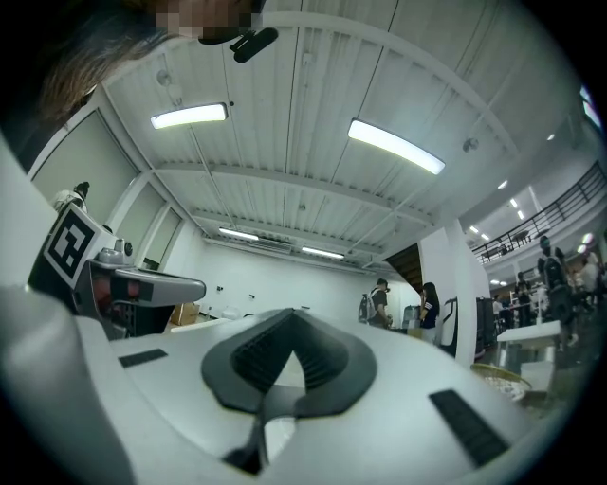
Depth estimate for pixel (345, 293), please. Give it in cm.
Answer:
451 centimeters
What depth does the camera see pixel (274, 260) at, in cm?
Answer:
474 centimeters
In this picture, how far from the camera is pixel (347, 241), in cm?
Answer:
361 centimeters
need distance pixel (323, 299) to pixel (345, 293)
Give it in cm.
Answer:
78 centimeters
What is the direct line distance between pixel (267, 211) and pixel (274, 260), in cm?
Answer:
209 centimeters
